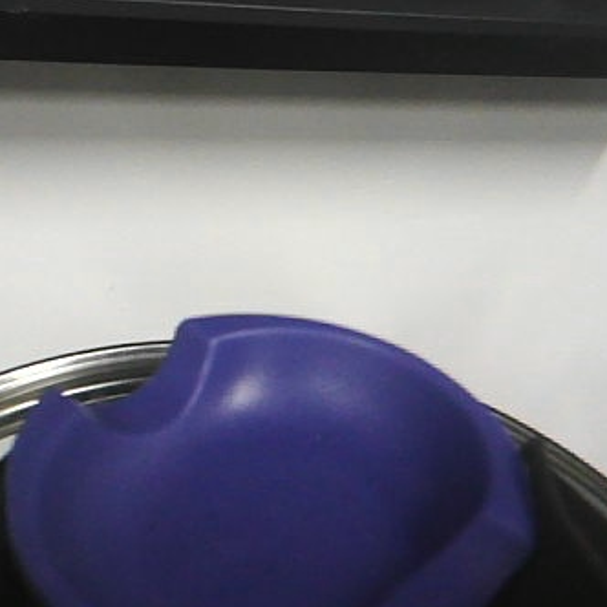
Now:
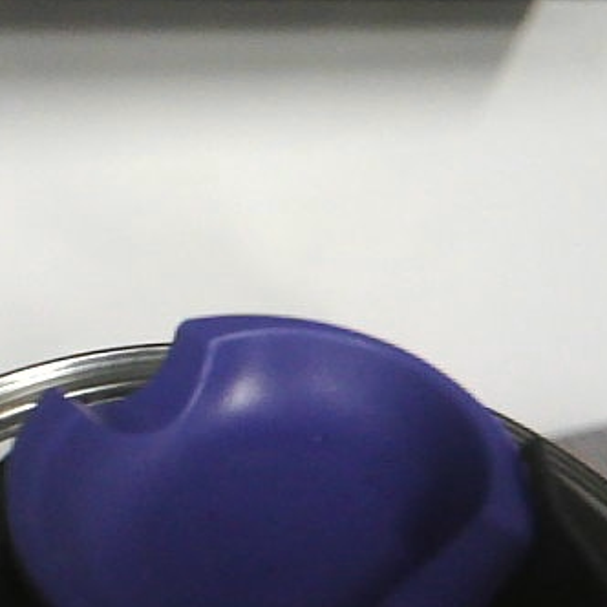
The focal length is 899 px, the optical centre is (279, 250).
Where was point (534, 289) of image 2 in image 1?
out of view
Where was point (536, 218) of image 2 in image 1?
out of view
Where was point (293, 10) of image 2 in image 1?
[404, 87]
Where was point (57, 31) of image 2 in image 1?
[181, 102]
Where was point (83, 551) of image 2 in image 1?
on the gripper
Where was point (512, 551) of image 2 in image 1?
on the gripper
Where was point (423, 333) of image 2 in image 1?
[516, 412]
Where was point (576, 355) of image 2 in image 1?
out of view
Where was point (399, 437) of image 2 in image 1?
moved
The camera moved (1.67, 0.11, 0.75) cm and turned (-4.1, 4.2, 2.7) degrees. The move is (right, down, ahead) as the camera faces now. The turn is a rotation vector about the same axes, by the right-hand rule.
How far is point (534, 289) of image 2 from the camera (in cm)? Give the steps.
Same point in image 1: out of view, so can't triangulate
Depth: about 53.3 cm
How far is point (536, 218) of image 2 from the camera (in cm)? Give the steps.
Same point in image 1: out of view, so can't triangulate
Depth: about 51.0 cm
